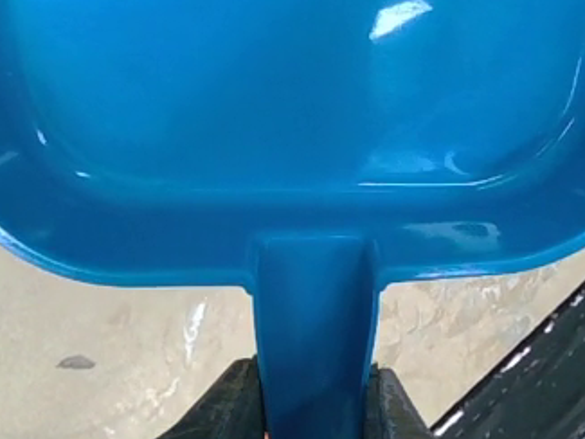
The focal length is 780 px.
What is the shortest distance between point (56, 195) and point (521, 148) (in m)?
0.083

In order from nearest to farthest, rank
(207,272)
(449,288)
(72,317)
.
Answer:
1. (207,272)
2. (72,317)
3. (449,288)

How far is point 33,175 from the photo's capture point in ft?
0.440

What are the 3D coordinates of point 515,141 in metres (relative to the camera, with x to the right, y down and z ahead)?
(0.041, -0.014, 0.140)

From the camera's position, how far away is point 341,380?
13.2cm

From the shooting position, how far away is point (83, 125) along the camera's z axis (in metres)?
0.137

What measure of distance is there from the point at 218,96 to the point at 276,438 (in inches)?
2.35

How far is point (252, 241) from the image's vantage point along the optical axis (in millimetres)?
131

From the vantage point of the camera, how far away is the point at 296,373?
131 mm

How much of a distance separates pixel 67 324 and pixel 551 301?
0.744ft

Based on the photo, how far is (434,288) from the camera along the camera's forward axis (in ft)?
1.182

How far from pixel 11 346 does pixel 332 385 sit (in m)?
0.227

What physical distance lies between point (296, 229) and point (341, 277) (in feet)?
0.038

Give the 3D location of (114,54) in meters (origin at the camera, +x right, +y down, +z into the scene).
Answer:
(-0.030, -0.027, 0.134)

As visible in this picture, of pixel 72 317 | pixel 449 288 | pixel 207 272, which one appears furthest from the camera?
pixel 449 288

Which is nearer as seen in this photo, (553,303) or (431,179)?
(431,179)

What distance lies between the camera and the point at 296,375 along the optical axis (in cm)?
13.1

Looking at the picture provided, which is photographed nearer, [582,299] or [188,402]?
[188,402]

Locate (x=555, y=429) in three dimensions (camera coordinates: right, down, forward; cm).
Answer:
(13.5, 10.7, 38.2)

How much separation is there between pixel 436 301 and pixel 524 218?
23.5 cm

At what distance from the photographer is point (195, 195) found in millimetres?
141

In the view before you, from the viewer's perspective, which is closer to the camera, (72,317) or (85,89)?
(85,89)

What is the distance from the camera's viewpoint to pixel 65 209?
13.3cm
